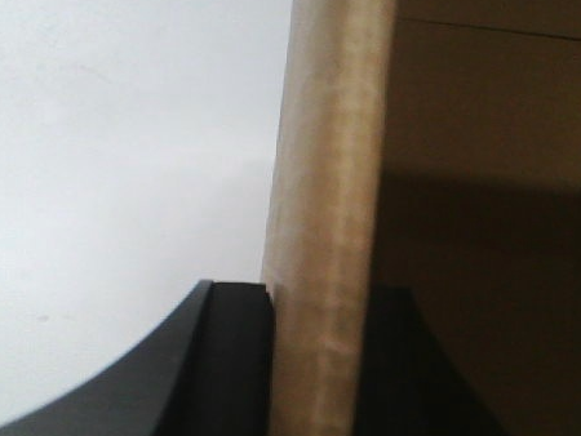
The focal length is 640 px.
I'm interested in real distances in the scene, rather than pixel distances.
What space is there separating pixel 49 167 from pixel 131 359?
1.050ft

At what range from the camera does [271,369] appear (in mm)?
95

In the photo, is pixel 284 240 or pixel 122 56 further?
pixel 122 56

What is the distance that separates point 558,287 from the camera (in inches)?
13.11

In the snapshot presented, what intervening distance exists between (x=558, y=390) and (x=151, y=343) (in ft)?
0.909

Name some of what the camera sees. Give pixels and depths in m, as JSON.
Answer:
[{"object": "table", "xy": [61, 167], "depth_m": 0.383}]

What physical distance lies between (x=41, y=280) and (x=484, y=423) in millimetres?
328

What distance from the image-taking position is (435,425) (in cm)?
8.4

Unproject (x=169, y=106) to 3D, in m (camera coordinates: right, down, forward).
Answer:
(-0.076, -0.070, 0.396)

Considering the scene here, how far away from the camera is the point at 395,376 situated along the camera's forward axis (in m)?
0.091

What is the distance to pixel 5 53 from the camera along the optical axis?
393 mm

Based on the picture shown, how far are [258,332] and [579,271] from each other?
0.281 meters

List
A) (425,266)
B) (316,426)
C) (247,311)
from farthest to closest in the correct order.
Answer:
(425,266), (247,311), (316,426)

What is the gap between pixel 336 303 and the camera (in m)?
0.085

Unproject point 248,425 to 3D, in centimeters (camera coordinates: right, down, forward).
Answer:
(-0.5, 2.7, 8.4)

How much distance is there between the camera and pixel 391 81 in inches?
13.06

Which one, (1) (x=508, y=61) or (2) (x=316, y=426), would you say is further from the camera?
(1) (x=508, y=61)

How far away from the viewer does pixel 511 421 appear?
0.314 metres
